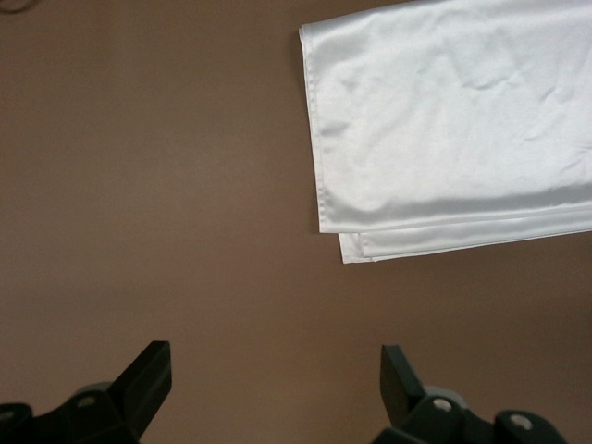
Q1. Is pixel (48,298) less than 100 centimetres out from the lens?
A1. yes

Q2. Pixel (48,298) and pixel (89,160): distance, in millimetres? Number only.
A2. 245

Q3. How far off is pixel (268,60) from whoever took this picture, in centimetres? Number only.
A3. 53.4

